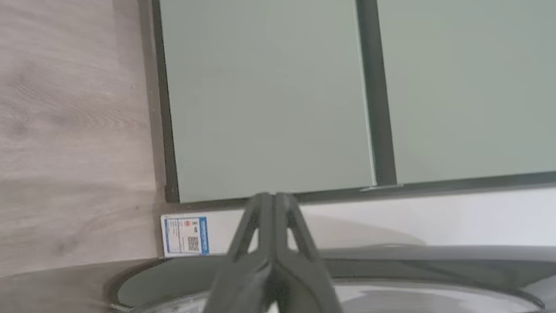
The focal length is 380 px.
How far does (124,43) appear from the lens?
0.782 m

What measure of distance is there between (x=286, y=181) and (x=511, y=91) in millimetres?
326

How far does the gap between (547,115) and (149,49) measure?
0.749 m

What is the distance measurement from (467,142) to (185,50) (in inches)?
20.11

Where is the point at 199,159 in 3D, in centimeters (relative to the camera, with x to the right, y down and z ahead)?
(-14.2, 0.6, 69.3)

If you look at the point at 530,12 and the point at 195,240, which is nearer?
the point at 530,12

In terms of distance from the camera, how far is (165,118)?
776mm

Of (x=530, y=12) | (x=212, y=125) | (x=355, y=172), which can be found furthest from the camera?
(x=212, y=125)

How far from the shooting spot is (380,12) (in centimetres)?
51.6

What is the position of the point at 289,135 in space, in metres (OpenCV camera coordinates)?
(0.018, -0.033, 0.593)

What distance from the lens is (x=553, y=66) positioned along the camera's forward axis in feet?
1.346

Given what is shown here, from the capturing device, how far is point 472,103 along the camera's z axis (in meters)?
0.455

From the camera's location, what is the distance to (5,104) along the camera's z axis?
57.0cm

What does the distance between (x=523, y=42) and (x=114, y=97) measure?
0.678m

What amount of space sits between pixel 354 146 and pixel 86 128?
47.4 centimetres

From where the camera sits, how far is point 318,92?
56.7 centimetres

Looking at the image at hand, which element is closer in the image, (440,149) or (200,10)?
(440,149)

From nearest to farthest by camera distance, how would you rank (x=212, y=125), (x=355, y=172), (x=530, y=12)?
(x=530, y=12) < (x=355, y=172) < (x=212, y=125)

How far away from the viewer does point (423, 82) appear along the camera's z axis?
1.595ft

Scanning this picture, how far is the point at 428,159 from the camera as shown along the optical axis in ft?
1.582

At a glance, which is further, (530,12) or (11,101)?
(11,101)

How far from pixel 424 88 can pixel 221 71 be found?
0.346m

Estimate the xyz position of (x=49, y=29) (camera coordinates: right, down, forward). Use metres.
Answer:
(-0.392, -0.219, 0.649)
